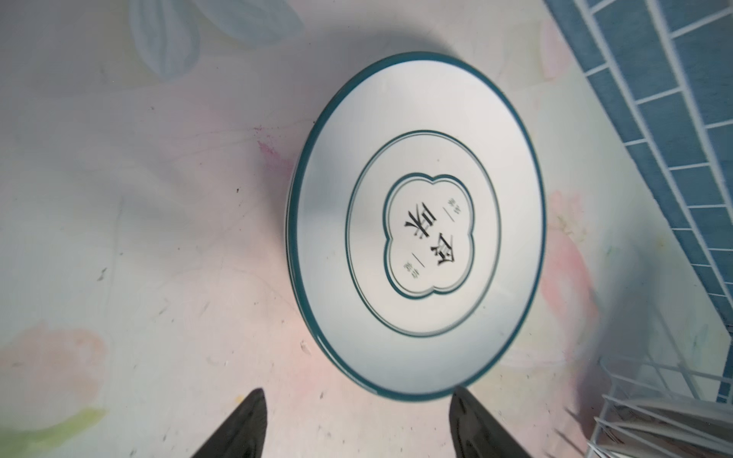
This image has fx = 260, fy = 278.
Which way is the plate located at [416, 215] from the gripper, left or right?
right
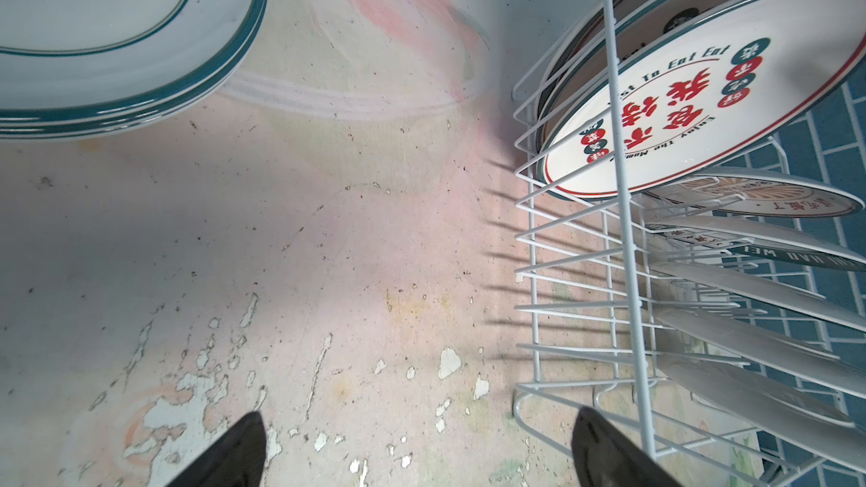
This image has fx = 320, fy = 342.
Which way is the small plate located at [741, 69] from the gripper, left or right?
right
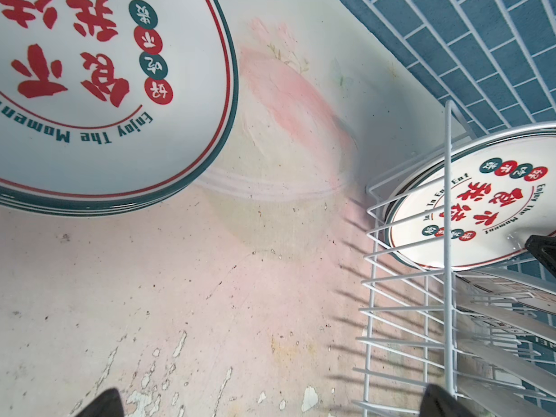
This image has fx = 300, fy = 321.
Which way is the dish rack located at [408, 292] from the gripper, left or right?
right
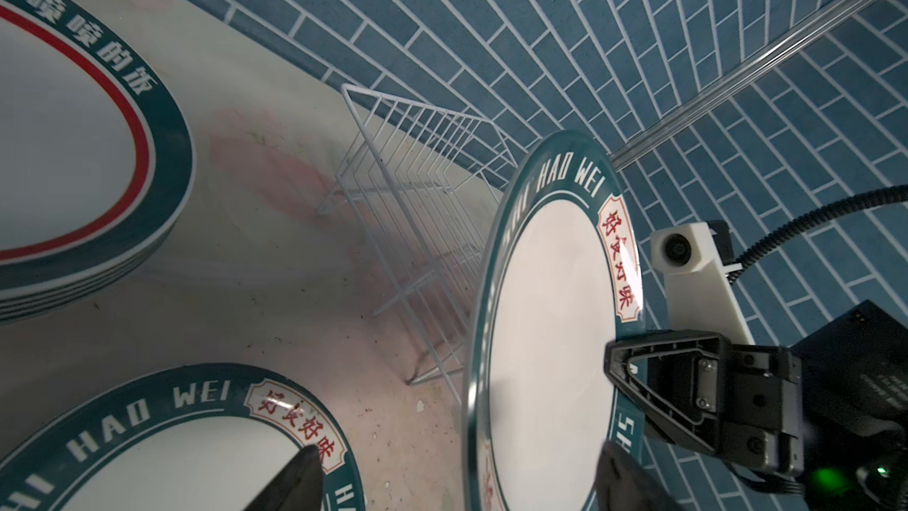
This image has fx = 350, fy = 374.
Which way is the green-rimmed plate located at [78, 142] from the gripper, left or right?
left
